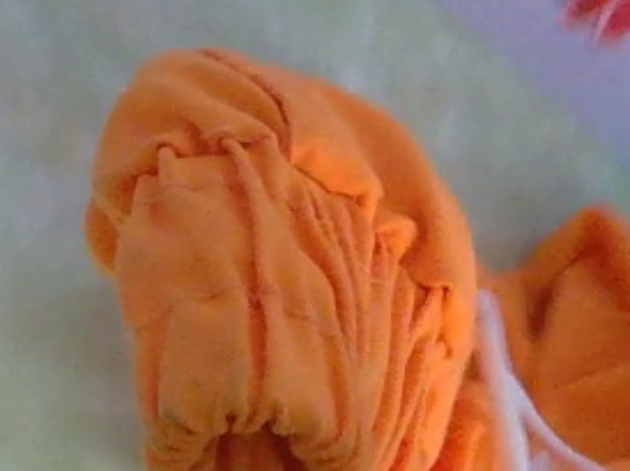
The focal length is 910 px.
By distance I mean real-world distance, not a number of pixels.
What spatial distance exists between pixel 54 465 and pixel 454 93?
29.4 centimetres

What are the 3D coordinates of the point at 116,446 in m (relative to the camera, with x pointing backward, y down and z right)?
(-0.316, 0.073, -0.069)

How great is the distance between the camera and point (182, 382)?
0.080 m

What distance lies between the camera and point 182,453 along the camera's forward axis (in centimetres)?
8.3

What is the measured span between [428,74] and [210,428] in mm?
420

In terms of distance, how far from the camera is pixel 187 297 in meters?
0.086

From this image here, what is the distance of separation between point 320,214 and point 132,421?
244 mm

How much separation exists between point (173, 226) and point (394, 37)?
0.393 metres

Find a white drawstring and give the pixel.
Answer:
(518, 449)

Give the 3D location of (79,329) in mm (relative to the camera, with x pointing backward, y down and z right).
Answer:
(-315, 33, -82)

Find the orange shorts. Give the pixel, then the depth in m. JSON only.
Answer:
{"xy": [272, 288], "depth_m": 0.085}

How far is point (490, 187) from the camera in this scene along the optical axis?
496 mm

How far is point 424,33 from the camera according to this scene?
19.08 inches

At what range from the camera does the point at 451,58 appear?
496 millimetres

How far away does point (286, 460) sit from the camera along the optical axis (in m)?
0.084

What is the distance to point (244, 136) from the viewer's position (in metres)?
0.098
